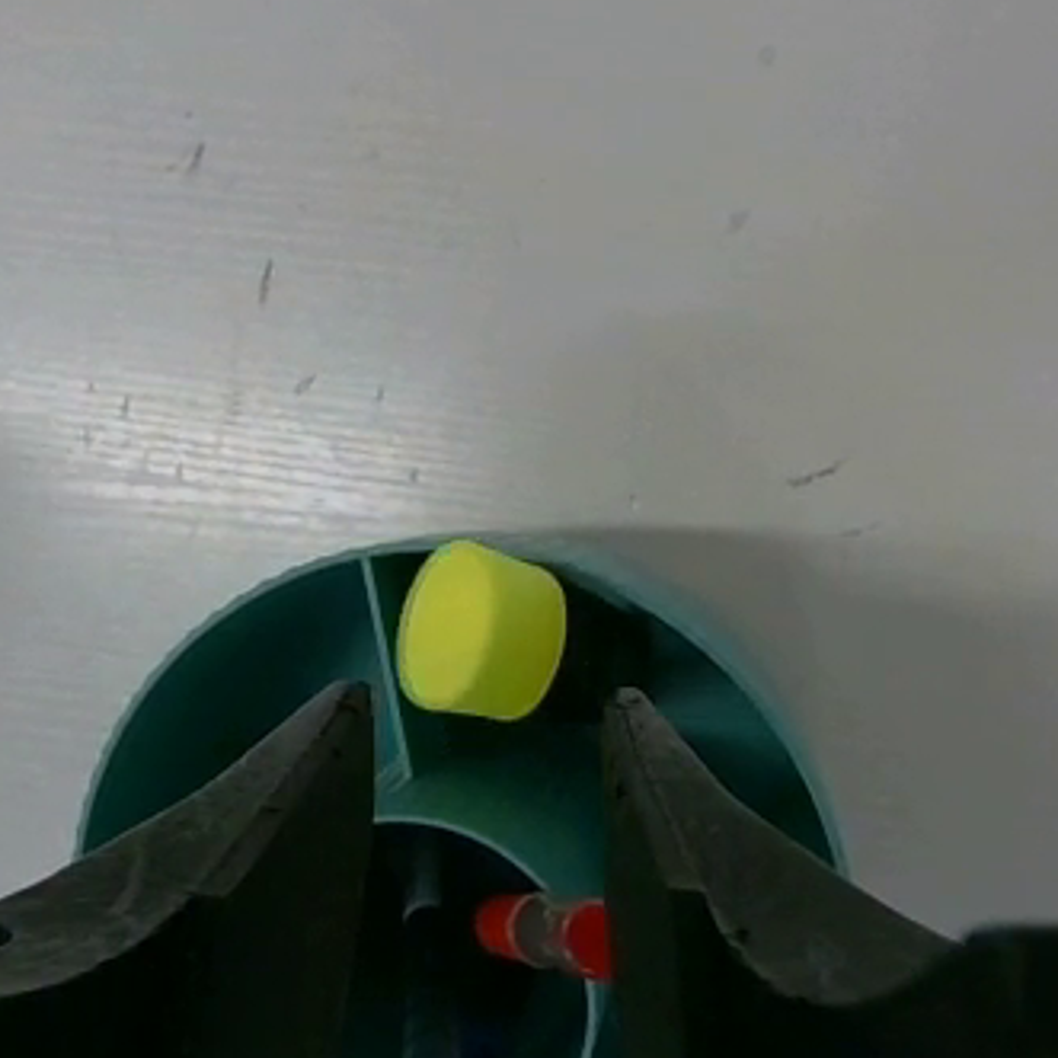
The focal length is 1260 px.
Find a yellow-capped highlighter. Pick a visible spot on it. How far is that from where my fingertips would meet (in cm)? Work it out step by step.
Where the fingertips would meet: at (480, 715), depth ≈ 14.9 cm
Yellow-capped highlighter: at (484, 612), depth ≈ 20.5 cm
Ahead = object depth − fingertip depth = 20.5 − 14.9 = 5.6 cm
Right of the fingertips ≈ -0.2 cm
Down from the fingertips ≈ -1.0 cm
Straight-line distance = √(ahead² + right² + down²) = √(5.6² + (-0.2)² + (-1.0)²) = 5.7 cm
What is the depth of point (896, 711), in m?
0.306
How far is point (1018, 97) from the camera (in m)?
0.293
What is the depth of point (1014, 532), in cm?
29.9
